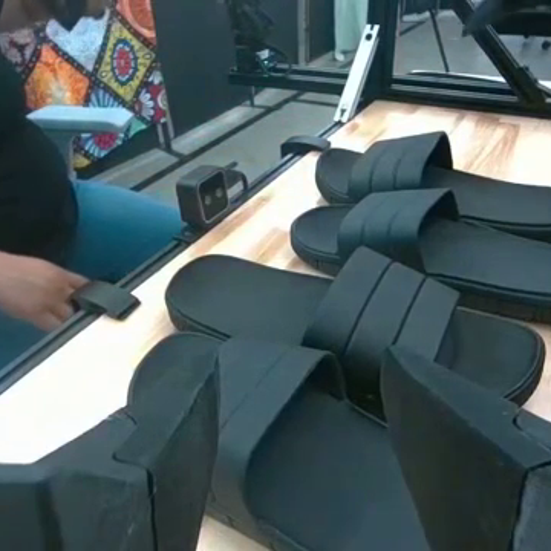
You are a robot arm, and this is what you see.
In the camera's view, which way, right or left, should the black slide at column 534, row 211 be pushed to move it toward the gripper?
Left
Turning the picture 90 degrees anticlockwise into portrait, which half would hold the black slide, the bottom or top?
Top
